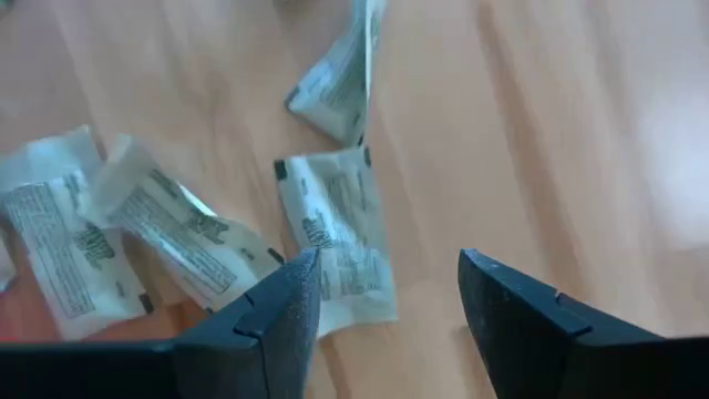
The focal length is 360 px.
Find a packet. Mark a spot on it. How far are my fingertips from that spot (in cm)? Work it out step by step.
Where the fingertips would meet: at (395, 262), depth: about 10.9 cm
Packet: at (92, 288), depth: about 11.2 cm
Ahead = object depth - fingertip depth = 11.2 - 10.9 = 0.3 cm
Right of the fingertips: about -9.5 cm
Down from the fingertips: about 0.9 cm
Distance = sqrt(ahead^2 + right^2 + down^2) = sqrt(0.3^2 + (-9.5)^2 + 0.9^2) = 9.5 cm
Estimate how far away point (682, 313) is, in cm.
14.2
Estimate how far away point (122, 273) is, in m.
0.114
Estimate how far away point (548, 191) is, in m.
0.133
